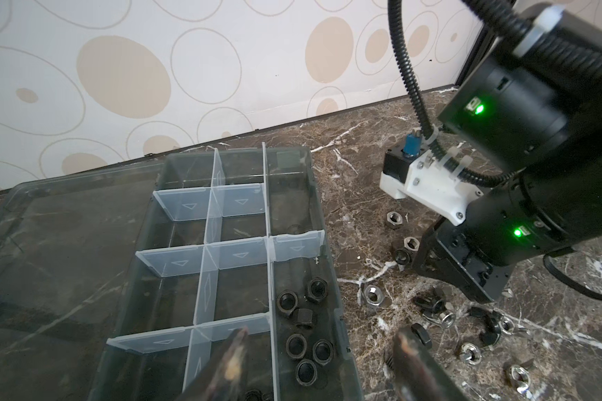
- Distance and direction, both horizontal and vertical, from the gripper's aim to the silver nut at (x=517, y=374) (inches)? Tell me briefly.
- Shift 7.9 in right and 6.4 in down.
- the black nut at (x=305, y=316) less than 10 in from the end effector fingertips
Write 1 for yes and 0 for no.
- 1
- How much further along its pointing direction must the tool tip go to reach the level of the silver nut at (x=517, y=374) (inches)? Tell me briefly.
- 3.1 in from the fingertips.
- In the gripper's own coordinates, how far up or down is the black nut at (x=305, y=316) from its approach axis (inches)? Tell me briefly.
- It's 4.3 in down.
